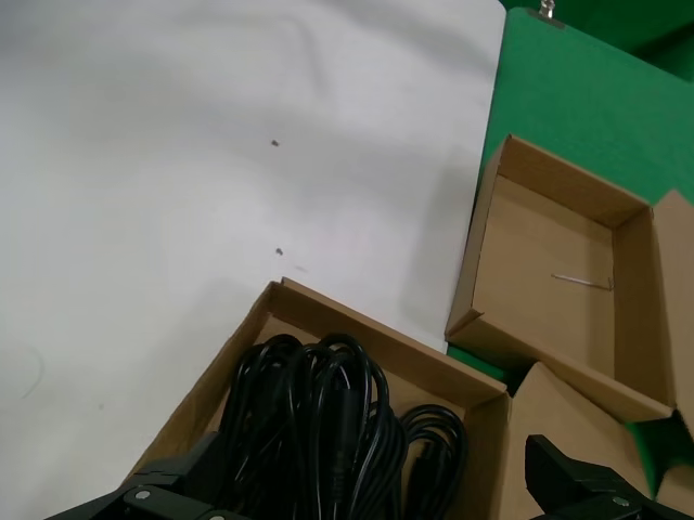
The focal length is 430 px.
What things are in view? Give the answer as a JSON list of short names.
["cardboard box holding black cables", "cardboard box with a thin metal piece inside", "black cables", "white surface", "green surface", "black gripper fingers"]

How far is it from the point at 141,294 over to the point at 521,250? (in mm)
364 millimetres.

What is the distance between the camera and the point at 521,250? (in mm)
448 millimetres.

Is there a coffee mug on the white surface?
No, there isn't.

i need the depth for the point at 150,40
(in mm)
455 millimetres.

How much distance separates the camera from the point at 141,294? (in mm)
318 millimetres.

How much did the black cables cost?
The photo can't show what the cables cost, so I can't tell.

